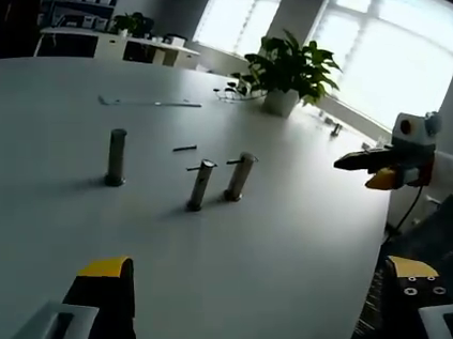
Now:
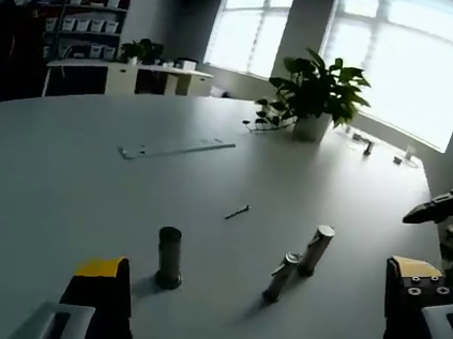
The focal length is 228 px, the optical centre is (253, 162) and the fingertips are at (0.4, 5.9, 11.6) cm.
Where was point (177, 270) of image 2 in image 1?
[120, 171]
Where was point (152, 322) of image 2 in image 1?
[91, 207]
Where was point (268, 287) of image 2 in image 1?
[191, 196]
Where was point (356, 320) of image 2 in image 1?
[271, 244]
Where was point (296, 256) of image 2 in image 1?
[212, 163]
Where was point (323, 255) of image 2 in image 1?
[247, 180]
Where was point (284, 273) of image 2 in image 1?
[201, 176]
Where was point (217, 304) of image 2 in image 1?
[147, 203]
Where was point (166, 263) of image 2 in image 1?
[112, 159]
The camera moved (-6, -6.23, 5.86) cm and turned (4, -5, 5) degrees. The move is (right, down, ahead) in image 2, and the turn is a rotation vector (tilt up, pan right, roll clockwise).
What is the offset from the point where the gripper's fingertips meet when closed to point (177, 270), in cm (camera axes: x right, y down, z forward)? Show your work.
In image 1: (120, 171)
Lens distortion: too large to triangulate
Estimated depth ~ 18.1 cm
Right of the camera ~ -6.9 cm
Down from the camera ~ 9.7 cm
From the fingertips = (right, down, depth) - fingertips = (-6.9, 9.7, 18.1) - (0.4, 5.9, 11.6) = (-7.3, 3.8, 6.5) cm
If I closed now, would that point be between the fingertips? no
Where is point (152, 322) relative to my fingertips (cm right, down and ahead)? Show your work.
In image 1: (91, 207)
Lens distortion: too large to triangulate
Estimated depth ~ 14.4 cm
Right of the camera ~ -8.6 cm
Down from the camera ~ 13.6 cm
From the fingertips = (right, down, depth) - fingertips = (-8.6, 13.6, 14.4) - (0.4, 5.9, 11.6) = (-9.0, 7.7, 2.8) cm
If I closed now, would that point be between the fingertips? no
